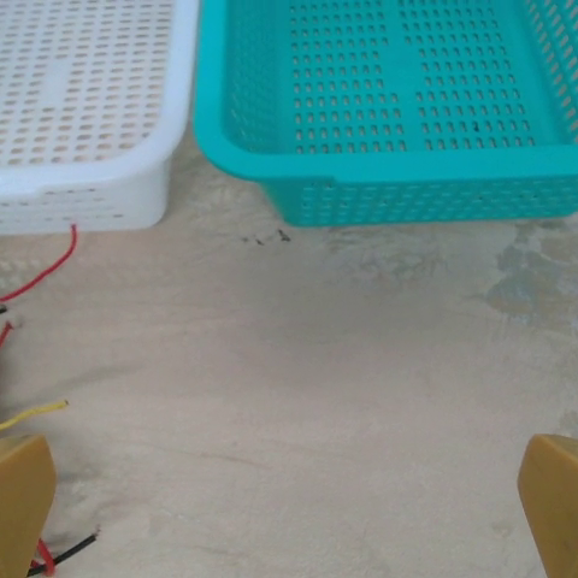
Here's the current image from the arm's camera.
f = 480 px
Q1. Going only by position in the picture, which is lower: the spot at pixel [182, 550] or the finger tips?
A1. the spot at pixel [182, 550]

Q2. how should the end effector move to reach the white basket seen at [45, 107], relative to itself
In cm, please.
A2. 18.3 to the left / 3.3 up / 30.7 forward

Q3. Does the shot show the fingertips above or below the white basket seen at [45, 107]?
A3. below

